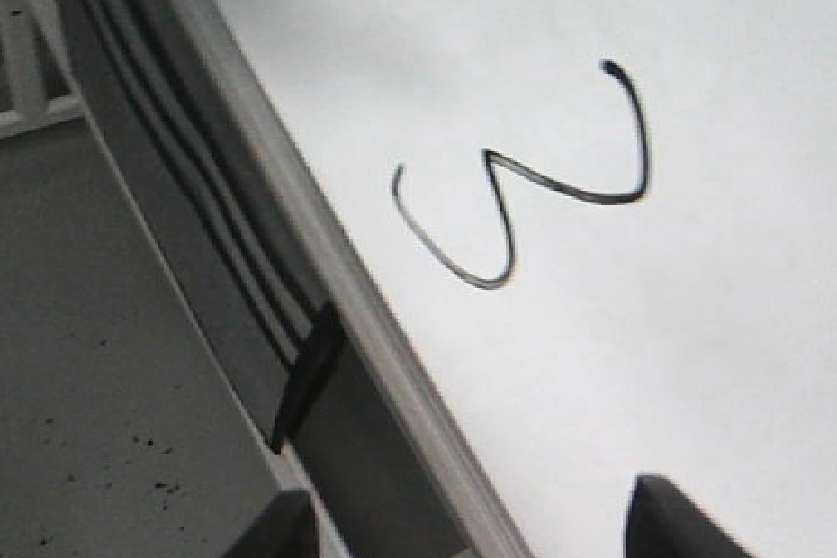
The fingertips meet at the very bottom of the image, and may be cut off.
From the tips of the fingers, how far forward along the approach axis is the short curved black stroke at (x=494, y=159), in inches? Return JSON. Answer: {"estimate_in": 8.4}
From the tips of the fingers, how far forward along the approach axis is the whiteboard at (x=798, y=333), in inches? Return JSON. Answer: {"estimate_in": 5.8}
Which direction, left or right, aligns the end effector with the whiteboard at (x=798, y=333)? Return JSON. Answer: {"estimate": "right"}
